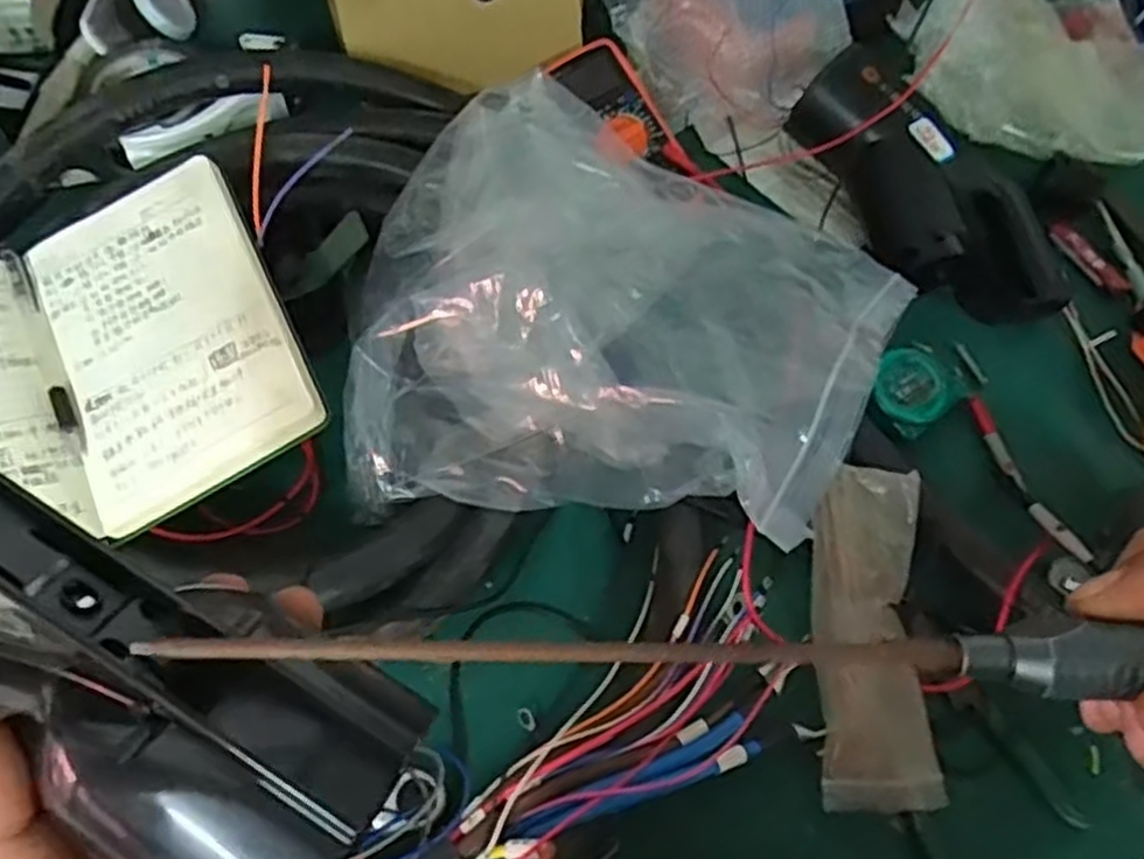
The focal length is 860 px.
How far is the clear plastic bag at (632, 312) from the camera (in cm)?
54.7
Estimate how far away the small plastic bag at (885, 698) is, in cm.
54.8
